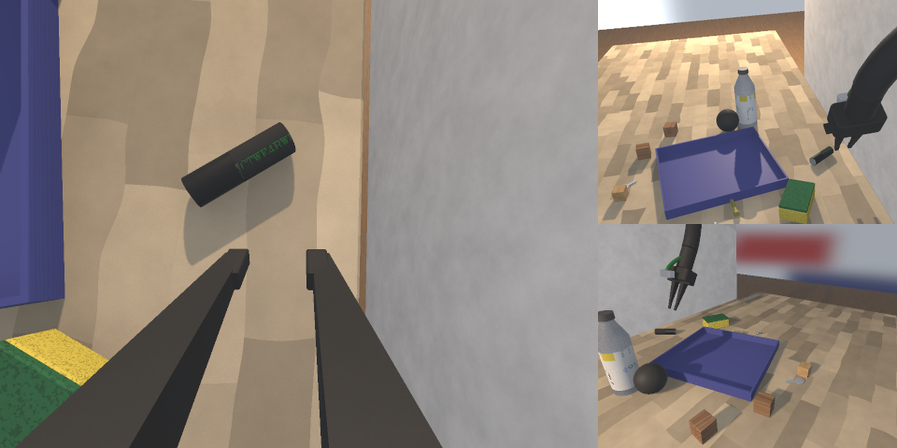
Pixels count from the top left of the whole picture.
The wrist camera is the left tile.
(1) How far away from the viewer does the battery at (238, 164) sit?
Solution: 16.8 cm
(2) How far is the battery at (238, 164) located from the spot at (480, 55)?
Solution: 35.3 cm
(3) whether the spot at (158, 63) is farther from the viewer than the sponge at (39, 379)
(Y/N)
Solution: Y
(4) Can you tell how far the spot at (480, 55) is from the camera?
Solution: 34.4 cm
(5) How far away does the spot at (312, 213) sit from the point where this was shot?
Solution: 18.5 cm
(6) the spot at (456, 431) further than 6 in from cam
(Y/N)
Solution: Y
